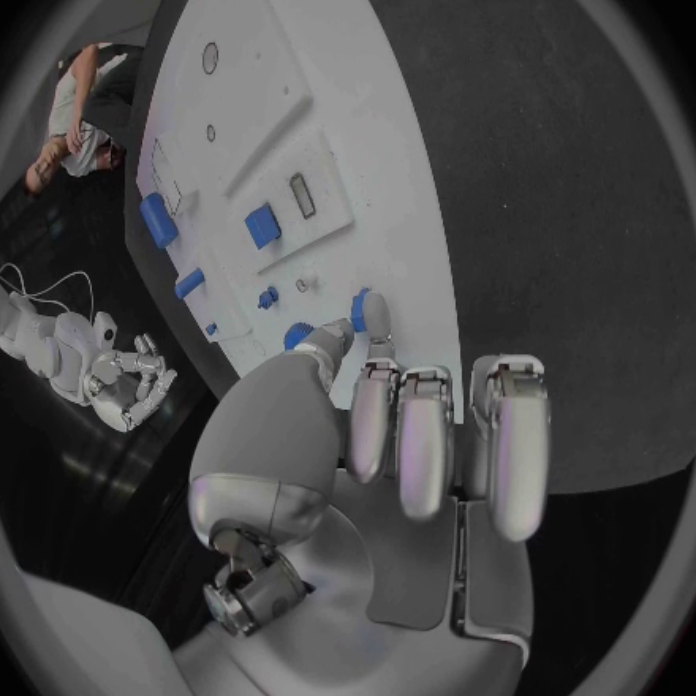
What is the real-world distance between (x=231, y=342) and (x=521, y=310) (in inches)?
14.42

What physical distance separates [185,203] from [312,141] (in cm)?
17.0

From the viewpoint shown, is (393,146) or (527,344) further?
(527,344)

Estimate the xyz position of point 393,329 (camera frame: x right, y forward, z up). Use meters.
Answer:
(0.034, 0.162, 0.011)

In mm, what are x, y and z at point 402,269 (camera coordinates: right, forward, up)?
(35, 133, 40)

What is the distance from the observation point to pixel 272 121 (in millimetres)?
101

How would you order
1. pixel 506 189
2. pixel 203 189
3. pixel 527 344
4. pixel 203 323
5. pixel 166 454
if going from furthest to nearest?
pixel 166 454 > pixel 203 323 > pixel 203 189 > pixel 527 344 > pixel 506 189

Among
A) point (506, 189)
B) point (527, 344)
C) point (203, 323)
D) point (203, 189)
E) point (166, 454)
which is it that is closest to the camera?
point (506, 189)

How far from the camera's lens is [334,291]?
0.552ft

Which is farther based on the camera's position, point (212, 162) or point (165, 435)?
point (165, 435)

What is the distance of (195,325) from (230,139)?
37.3cm

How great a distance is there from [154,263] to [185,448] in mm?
1233

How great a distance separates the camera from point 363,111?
3.52 inches

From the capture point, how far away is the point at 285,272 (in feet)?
0.596

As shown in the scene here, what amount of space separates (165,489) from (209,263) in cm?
154.6

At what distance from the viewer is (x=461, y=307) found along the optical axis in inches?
5.11

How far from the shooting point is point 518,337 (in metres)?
0.120

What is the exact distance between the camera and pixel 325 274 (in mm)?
163

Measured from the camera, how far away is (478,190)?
0.091 m

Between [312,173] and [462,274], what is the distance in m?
0.104

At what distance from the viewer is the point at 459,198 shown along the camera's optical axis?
0.321 ft

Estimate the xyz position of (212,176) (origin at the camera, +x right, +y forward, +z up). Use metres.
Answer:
(-0.124, 0.152, 0.127)
